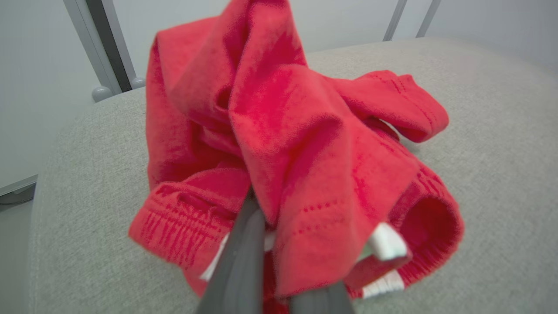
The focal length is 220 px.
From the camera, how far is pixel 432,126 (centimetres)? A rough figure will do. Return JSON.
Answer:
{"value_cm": 15}
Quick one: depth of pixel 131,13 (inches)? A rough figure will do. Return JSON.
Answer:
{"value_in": 16}
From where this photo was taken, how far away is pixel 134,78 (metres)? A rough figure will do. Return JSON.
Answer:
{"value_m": 0.49}
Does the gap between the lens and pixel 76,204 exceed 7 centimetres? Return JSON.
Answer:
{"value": true}
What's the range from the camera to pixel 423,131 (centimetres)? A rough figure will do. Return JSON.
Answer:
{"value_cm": 15}
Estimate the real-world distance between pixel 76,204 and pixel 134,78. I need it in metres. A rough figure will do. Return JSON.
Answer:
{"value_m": 0.45}
